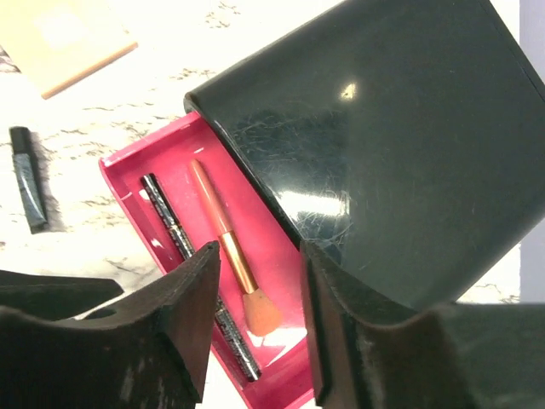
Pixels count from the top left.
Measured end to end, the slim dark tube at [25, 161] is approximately 97 millimeters.
